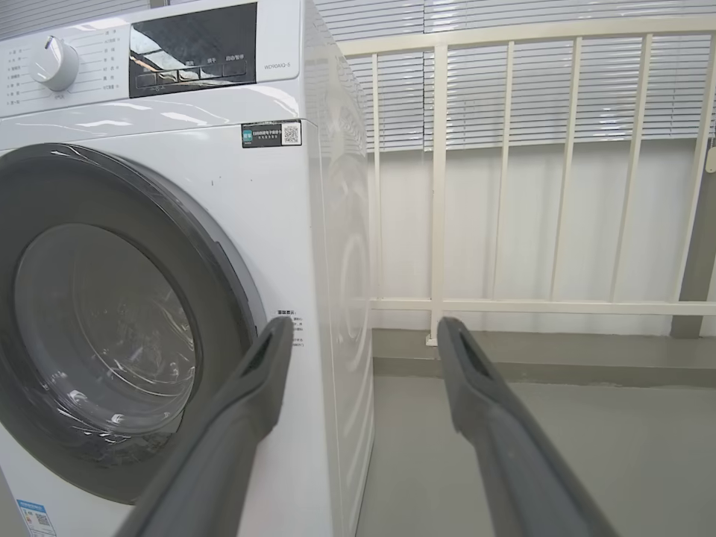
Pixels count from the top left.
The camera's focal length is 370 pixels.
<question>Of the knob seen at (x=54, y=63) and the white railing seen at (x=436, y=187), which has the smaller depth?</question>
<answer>the knob</answer>
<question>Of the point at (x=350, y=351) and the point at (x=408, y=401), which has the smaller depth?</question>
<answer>the point at (x=350, y=351)</answer>
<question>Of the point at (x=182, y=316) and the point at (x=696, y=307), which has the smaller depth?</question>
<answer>the point at (x=182, y=316)</answer>
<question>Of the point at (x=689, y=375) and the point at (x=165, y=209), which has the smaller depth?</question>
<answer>the point at (x=165, y=209)</answer>
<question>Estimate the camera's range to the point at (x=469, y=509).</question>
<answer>approx. 28.6 inches</answer>
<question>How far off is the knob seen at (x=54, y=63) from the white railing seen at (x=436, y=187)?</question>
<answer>approx. 41.8 inches</answer>
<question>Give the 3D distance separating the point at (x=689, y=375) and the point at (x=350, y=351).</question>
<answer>approx. 47.2 inches</answer>
